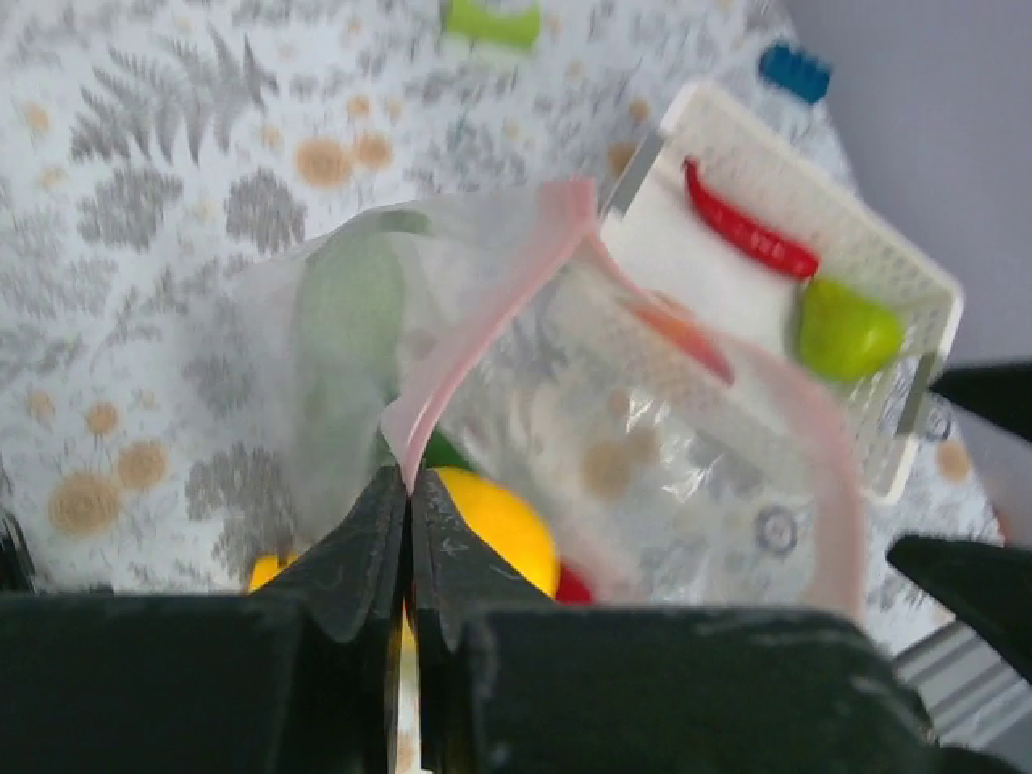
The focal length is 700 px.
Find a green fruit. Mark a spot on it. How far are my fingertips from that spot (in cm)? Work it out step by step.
Where the fingertips would meet: at (407, 481), depth ≈ 14.9 cm
Green fruit: at (848, 326), depth ≈ 54.6 cm
Ahead = object depth − fingertip depth = 54.6 − 14.9 = 39.7 cm
Right of the fingertips ≈ 34.5 cm
Down from the fingertips ≈ -7.3 cm
Distance = √(ahead² + right² + down²) = √(39.7² + 34.5² + (-7.3)²) = 53.1 cm
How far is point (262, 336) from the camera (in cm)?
47.8
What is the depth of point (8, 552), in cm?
37.8
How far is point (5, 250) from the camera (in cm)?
44.1
